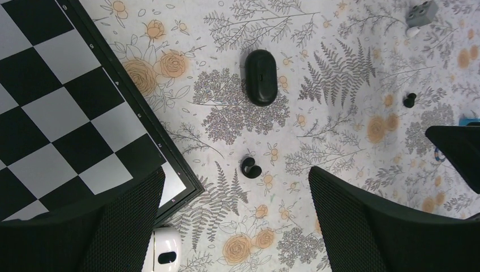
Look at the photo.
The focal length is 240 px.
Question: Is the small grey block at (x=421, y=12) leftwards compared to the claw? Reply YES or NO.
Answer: NO

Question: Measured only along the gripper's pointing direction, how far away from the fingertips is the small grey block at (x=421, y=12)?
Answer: 32.8 centimetres

